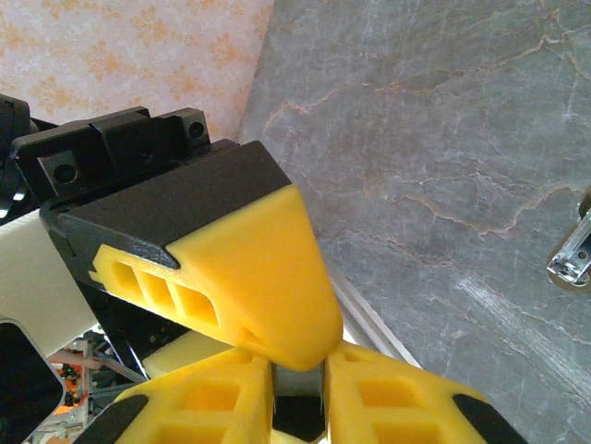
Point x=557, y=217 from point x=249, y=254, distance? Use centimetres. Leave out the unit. 21.4
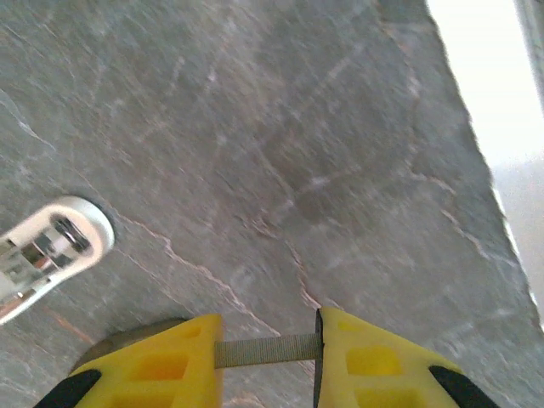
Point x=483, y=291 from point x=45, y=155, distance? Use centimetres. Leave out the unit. 15.8
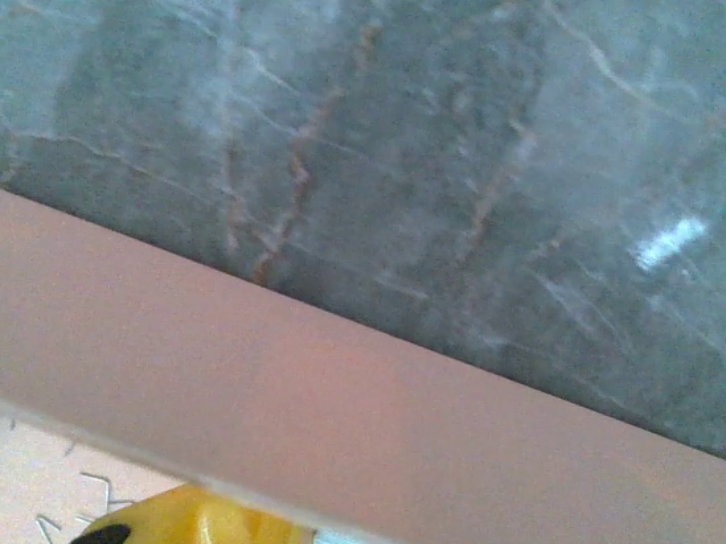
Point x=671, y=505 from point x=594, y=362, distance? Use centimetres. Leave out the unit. 2.2
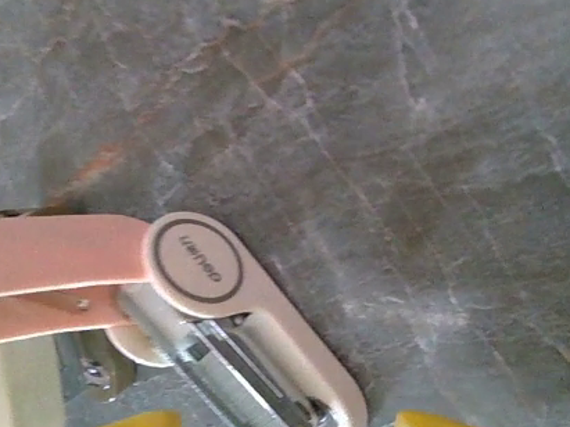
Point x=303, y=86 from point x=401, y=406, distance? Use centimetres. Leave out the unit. 7.0
